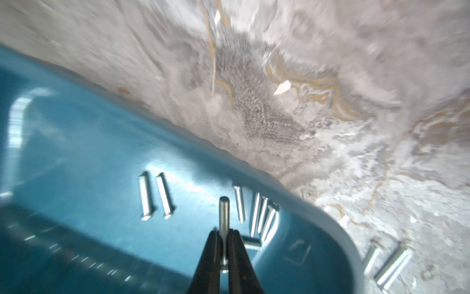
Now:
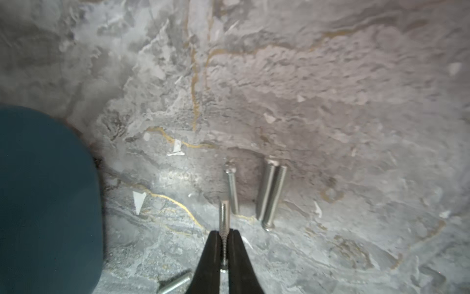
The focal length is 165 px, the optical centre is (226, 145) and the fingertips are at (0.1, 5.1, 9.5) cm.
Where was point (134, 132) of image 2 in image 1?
[319, 203]
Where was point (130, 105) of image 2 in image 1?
[327, 186]
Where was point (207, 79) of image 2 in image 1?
[387, 186]
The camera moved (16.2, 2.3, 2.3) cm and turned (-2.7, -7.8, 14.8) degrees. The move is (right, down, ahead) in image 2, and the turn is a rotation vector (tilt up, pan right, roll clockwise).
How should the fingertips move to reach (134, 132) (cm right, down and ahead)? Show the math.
Same point in image 1: (319, 203)
Lens distortion: small
With the camera's turn undone = (319, 203) rotated by (2.7, 7.8, -14.8) degrees = (362, 169)
Shift in x = 362 − 134 = 228 px
Pixels from centre = 362 − 226 = 136 px
Depth = (focal length × move right − pixels from centre × move ahead) / shift = (165 × 16.2 − 136 × 2.3) / 228 = (2673 − 312.8) / 228 = 2360.2 / 228 = 10.4 cm
Right of the camera = (x − centre x) × depth / focal length = (134 − 226) × 10.4 / 165 = -5.8 cm
Down from the camera = (y − centre y) × depth / focal length = (132 − 145) × 10.4 / 165 = -0.8 cm
Offset = (right, down, depth) − fingertips = (-5.8, -0.8, 10.4) − (0.1, 5.1, 9.5) = (-5.9, -5.9, 0.9) cm
Would the fingertips close on that exact spot? no
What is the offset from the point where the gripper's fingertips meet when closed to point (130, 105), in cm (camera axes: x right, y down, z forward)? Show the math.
Same point in image 1: (327, 186)
Lens distortion: small
With the camera's turn undone = (327, 186) rotated by (2.7, 7.8, -14.8) degrees = (367, 149)
Shift in x = 367 − 130 = 237 px
Pixels from centre = 367 − 226 = 141 px
Depth = (focal length × move right − pixels from centre × move ahead) / shift = (165 × 16.2 − 141 × 2.3) / 237 = (2673 − 324.3) / 237 = 2348.7 / 237 = 9.9 cm
Right of the camera ≈ -5.8 cm
Down from the camera ≈ -2.2 cm
Offset = (right, down, depth) − fingertips = (-5.8, -2.2, 9.9) − (0.1, 5.1, 9.5) = (-5.9, -7.3, 0.4) cm
Would the fingertips close on that exact spot? no
